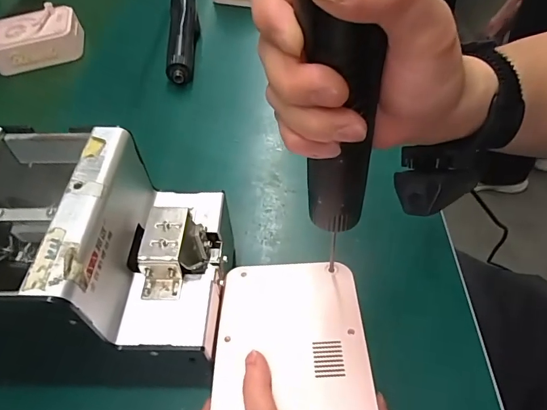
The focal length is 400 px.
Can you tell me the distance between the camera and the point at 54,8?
2.075ft

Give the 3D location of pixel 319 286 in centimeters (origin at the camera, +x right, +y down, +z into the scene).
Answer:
(3.4, 6.0, 29.4)

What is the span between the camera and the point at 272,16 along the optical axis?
0.532 feet

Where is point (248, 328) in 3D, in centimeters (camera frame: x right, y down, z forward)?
(-1.7, 8.5, 27.5)

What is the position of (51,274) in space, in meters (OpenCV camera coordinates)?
(-0.109, 0.034, 0.197)

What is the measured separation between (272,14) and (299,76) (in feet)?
0.087

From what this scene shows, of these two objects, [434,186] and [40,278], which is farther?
[434,186]

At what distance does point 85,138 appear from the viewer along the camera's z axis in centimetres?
26.9

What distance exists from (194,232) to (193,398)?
0.123 m

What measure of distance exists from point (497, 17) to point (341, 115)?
1705mm

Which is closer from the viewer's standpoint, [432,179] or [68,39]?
[432,179]

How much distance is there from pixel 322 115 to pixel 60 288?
0.487ft

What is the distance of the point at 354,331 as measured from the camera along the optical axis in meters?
0.265

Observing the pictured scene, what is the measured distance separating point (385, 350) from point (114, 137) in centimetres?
26.2

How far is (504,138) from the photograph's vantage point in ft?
0.795

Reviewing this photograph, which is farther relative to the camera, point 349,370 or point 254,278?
point 254,278

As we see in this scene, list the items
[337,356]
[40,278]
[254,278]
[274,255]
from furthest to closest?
[274,255] > [254,278] > [337,356] > [40,278]

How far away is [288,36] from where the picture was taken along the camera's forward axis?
16.1cm

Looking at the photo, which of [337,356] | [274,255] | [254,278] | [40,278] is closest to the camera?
[40,278]

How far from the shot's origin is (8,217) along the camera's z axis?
0.238 metres

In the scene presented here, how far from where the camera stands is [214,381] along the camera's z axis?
25.2cm

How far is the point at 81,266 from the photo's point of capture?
8.08 inches

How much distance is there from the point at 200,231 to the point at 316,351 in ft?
0.368
